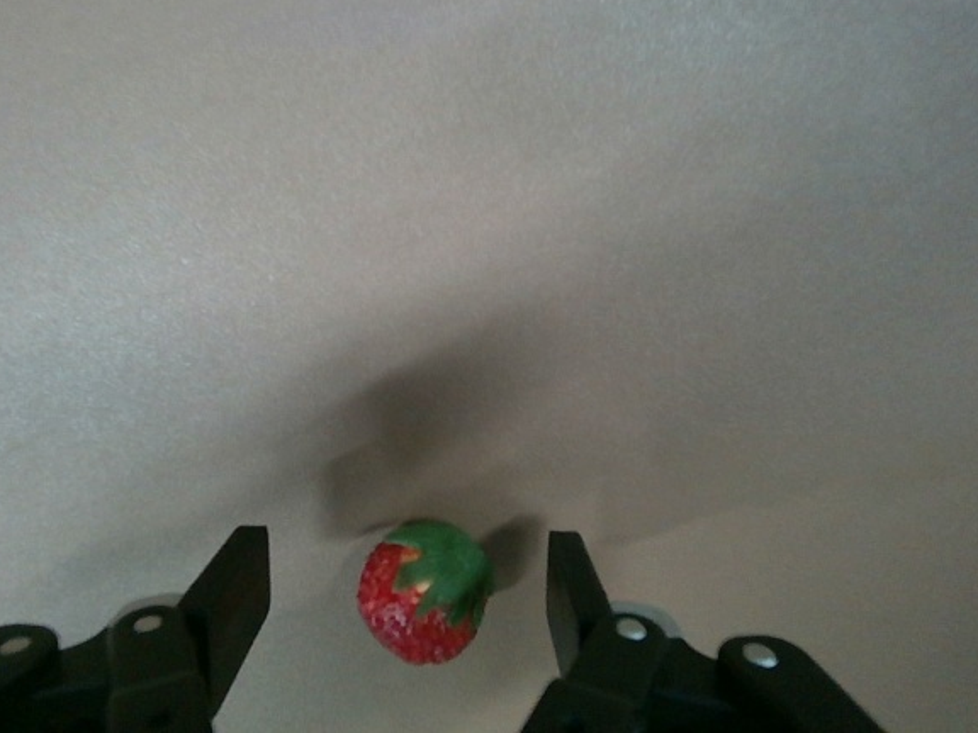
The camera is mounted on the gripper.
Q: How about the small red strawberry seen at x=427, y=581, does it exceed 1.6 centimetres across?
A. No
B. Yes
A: B.
